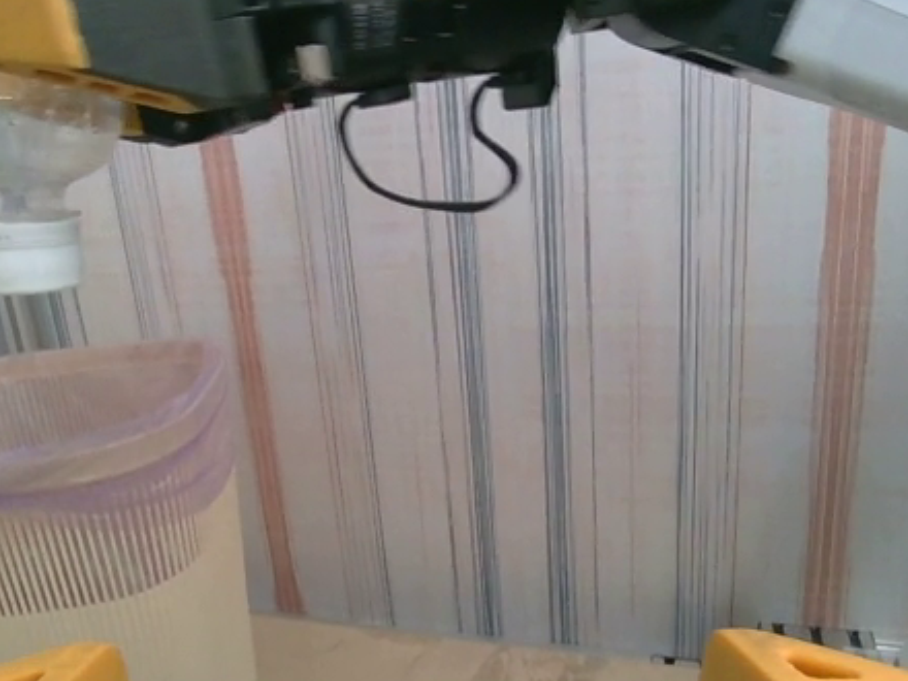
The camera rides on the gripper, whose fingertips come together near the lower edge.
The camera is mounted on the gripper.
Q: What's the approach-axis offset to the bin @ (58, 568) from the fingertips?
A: About 30.9 centimeters along the axis.
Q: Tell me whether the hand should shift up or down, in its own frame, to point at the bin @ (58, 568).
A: You'd move down.
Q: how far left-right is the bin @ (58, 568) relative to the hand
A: Just about 20.7 centimeters left.
